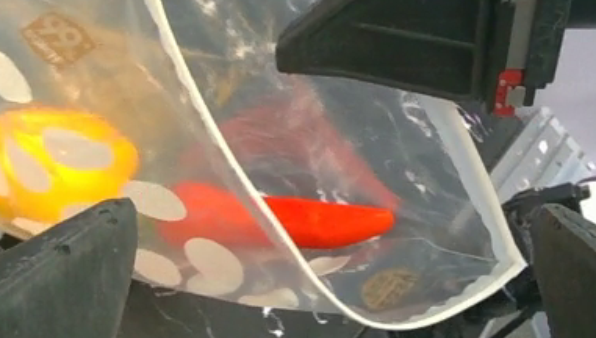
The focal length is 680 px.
> When you look at this picture and think about how far things are from the camera, which would you say is nearer, the point at [293, 66] or the point at [501, 304]?
The point at [293, 66] sits closer.
> I'd like the distance from the camera to the point at [340, 171].
Close to 33.9 cm.
> Give me the direct distance from the point at [44, 273] to the point at [188, 307].
Around 36.4 cm, point to point.
> Camera distance of the point at [560, 240]?
Somewhere near 12.9 cm.
> Where along the depth axis is the point at [506, 299], counting from the camera?
Roughly 51.3 cm.
> What's the length of the vector from the point at [501, 304] to the point at [293, 66]?
Close to 32.6 cm.
